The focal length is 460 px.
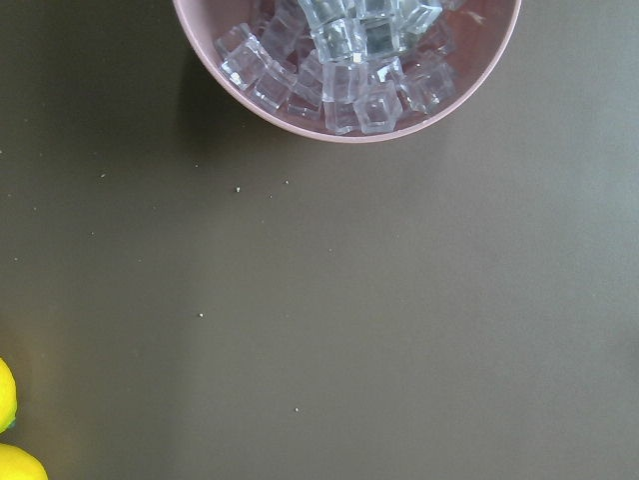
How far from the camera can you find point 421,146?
1.184 ft

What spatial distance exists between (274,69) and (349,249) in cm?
14.5

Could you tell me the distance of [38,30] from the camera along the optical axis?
33.0cm

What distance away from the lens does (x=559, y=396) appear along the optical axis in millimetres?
385

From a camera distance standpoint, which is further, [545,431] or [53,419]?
[545,431]

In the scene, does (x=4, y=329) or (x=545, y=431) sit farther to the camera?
(x=545, y=431)

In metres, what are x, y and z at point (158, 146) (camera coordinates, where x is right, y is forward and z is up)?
(-0.121, 0.343, 0.068)

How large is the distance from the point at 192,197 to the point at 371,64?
16.3 centimetres

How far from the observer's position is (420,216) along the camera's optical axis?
365 mm

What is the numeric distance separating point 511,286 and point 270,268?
0.196m

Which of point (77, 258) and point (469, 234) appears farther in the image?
point (469, 234)

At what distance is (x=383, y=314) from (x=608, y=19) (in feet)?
0.977

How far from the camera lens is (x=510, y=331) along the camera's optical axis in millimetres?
377

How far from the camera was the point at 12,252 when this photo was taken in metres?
0.338

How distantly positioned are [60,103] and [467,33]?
0.953 ft

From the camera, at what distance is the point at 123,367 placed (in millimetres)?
350

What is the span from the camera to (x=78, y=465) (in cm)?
35.2

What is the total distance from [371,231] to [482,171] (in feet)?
0.331

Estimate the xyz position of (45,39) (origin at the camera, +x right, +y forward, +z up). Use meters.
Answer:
(-0.198, 0.331, 0.143)

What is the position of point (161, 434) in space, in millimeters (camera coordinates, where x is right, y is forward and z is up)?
(-123, 356, -151)

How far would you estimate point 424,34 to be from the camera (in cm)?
30.7
